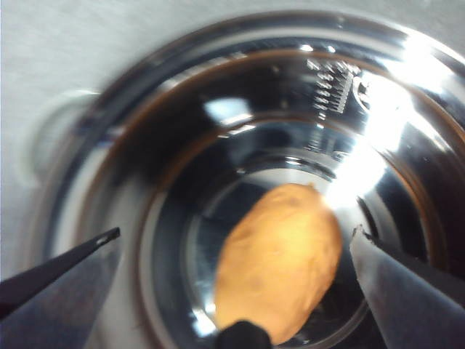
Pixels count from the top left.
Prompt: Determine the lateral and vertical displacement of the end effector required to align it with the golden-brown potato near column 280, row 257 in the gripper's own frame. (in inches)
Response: Right: 0.8 inches / down: 1.0 inches

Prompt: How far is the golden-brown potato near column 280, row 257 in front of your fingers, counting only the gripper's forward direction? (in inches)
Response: 0.8 inches

